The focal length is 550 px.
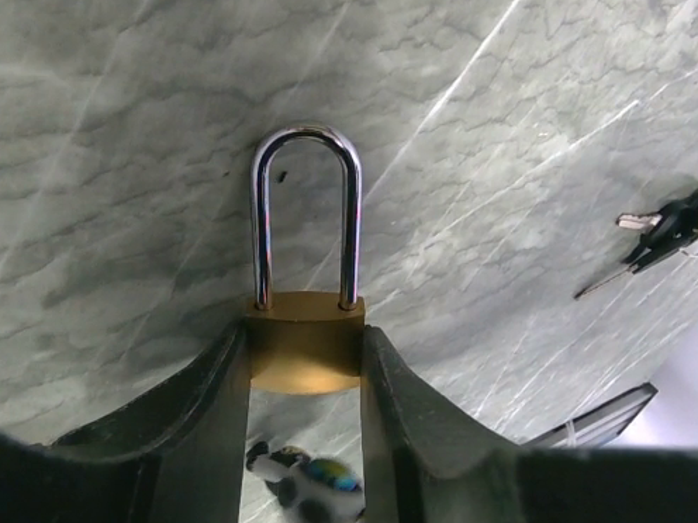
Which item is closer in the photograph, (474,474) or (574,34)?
(474,474)

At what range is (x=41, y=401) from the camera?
0.126 m

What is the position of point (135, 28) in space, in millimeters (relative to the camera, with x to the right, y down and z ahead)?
(-35, -38, 89)

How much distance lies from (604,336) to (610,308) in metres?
0.040

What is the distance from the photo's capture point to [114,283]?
11.7 centimetres

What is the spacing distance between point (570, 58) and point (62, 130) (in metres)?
0.133

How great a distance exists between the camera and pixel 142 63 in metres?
0.093

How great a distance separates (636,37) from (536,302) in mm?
123

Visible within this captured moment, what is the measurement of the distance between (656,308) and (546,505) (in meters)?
0.407

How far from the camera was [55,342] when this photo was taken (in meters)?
0.118

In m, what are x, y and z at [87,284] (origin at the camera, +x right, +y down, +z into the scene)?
(-0.055, 0.005, 0.114)

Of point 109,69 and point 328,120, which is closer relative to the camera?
point 109,69

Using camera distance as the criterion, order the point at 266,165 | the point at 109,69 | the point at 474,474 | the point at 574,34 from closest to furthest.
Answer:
the point at 474,474
the point at 109,69
the point at 266,165
the point at 574,34

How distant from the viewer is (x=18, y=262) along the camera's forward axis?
0.102m

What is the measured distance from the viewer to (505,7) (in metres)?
0.131

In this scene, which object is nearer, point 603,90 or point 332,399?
point 332,399

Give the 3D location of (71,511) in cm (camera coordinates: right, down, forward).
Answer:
(-1.6, 1.4, 3.1)

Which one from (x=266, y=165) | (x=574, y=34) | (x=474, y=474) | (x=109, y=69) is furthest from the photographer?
(x=574, y=34)

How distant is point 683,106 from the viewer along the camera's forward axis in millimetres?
214

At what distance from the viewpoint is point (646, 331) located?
411mm

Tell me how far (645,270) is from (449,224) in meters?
0.177

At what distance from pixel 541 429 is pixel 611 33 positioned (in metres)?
0.332

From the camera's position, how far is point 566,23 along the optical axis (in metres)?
0.147
